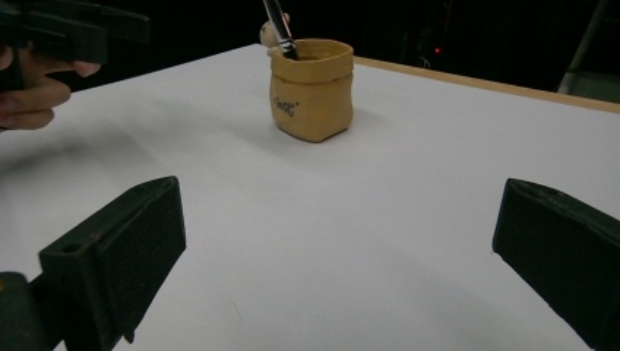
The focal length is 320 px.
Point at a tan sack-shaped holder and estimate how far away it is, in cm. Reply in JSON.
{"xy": [312, 89], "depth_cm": 27.2}
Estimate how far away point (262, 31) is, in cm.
27.9
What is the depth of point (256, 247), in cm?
19.7
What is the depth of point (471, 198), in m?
0.223
